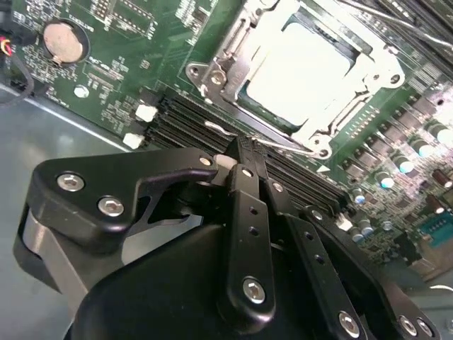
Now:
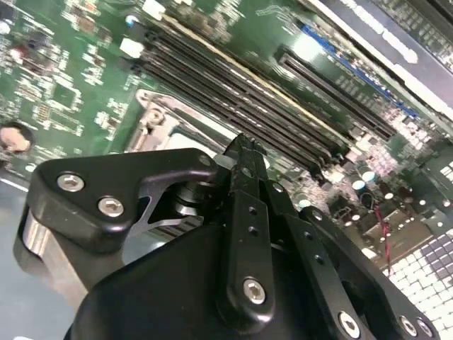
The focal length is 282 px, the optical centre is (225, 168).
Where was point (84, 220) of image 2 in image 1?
on the gripper
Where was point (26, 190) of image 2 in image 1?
[72, 123]
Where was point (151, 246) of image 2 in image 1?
hidden
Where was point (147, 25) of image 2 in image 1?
out of view
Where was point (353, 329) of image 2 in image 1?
on the gripper
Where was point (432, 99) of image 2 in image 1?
out of view
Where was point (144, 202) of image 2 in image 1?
on the gripper
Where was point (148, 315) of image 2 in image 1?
on the gripper
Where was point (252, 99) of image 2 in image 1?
out of view
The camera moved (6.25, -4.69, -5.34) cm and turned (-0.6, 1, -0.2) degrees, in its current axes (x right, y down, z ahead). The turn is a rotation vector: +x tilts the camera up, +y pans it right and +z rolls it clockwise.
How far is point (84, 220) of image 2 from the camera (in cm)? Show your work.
Same point in image 1: it moves with the camera, so can't triangulate
Depth ≈ 6.4 cm
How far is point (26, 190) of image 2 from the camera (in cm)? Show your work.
Same point in image 1: (72, 123)
Lens distortion: small
With the camera's turn undone = (72, 123) rotated by (0.6, -1, 0.2) degrees = (65, 119)
Shift in y = 119 − 190 = -71 px
Pixels from centre = 119 − 168 = -49 px
Depth = (focal length × move down − pixels from centre × move ahead) ÷ shift = (282 × (-4.69) − (-49) × (-5.34)) ÷ (-71) = (-1322.58 − 261.66) ÷ (-71) = -1584.24 ÷ (-71) = 22.3 cm
